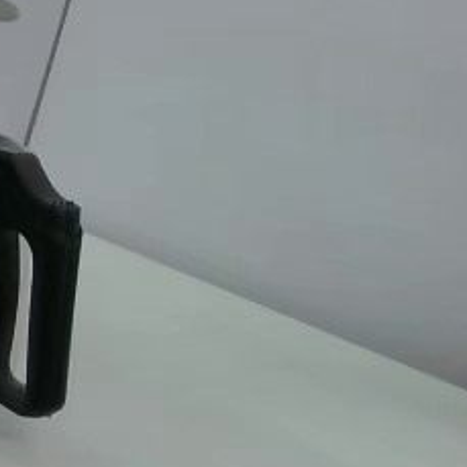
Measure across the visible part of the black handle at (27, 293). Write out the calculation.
Actual size ≈ 10.8 cm
Edges: (24, 417), (31, 154)
Apparent size = √((31 − 24)² + (417 − 154)²) = 263 px
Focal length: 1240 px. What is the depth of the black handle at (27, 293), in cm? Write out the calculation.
Depth = focal length × actual size / apparent size = 1240 × 10.8 / 263 = 50.9 cm
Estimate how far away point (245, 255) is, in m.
0.906
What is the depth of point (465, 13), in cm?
83.1
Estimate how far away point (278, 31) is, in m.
0.865
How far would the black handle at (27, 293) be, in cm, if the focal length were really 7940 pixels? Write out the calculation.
Depth = focal length × actual size / apparent size = 7940 × 10.8 / 263 = 326.1 cm
